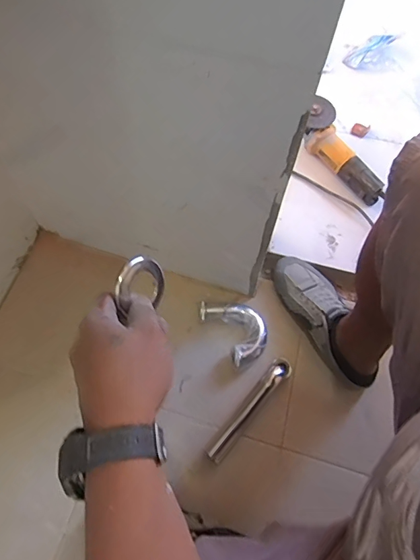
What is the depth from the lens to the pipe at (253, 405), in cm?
75.3
